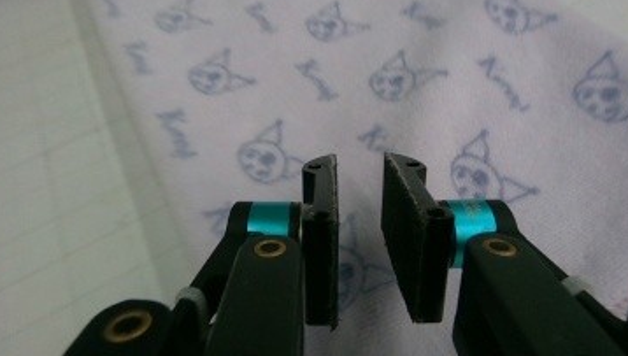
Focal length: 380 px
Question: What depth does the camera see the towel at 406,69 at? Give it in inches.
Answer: Approx. 6.9 in.

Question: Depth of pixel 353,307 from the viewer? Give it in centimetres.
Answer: Approx. 11.5 cm.

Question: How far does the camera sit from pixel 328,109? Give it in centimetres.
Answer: Approx. 16.9 cm.

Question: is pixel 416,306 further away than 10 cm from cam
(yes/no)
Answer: No.

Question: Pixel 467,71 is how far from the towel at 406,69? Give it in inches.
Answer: Approx. 1.1 in.

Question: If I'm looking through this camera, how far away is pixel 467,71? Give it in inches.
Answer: Approx. 6.8 in.

